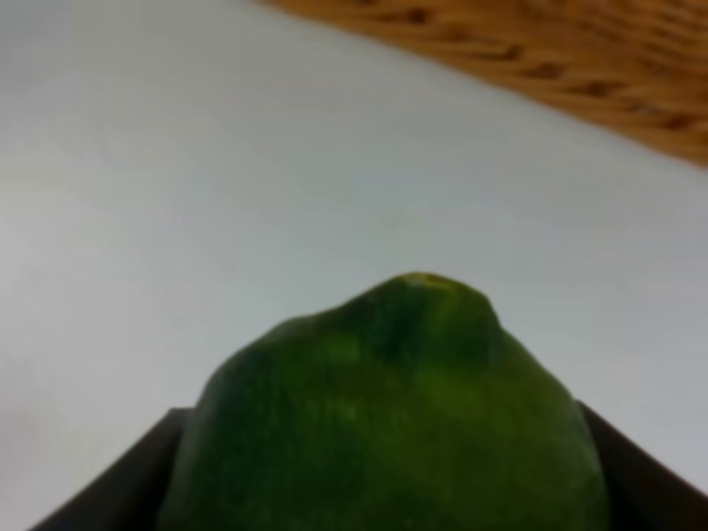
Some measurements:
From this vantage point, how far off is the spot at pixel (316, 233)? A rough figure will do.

10 inches.

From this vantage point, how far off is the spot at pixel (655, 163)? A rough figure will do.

11 inches.

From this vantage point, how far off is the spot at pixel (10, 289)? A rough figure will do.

10 inches.

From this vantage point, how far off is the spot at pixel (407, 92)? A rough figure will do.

10 inches.

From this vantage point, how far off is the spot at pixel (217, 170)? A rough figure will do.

10 inches.

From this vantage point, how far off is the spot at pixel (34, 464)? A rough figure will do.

10 inches.

